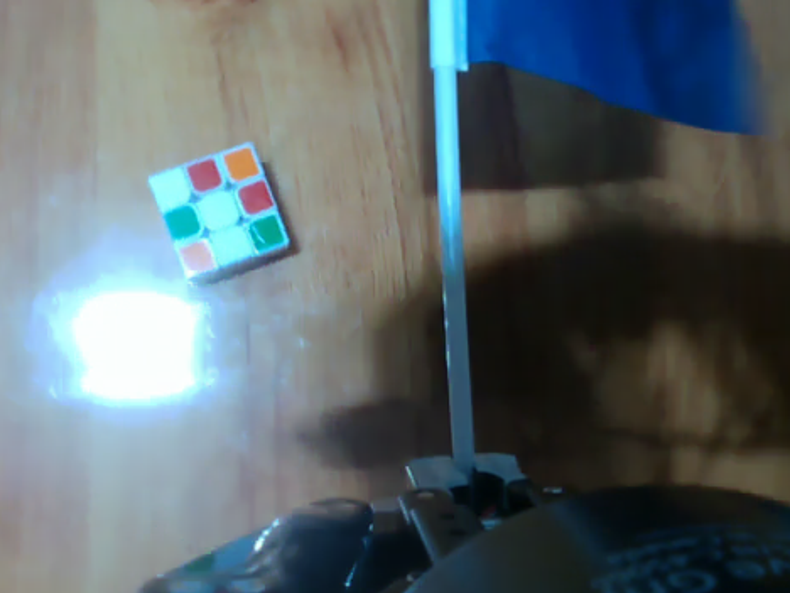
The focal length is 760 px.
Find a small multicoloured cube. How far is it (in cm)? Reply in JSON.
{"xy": [211, 193], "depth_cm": 37.8}
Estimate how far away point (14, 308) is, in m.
0.421
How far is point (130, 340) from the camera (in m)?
0.427
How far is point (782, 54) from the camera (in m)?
0.471
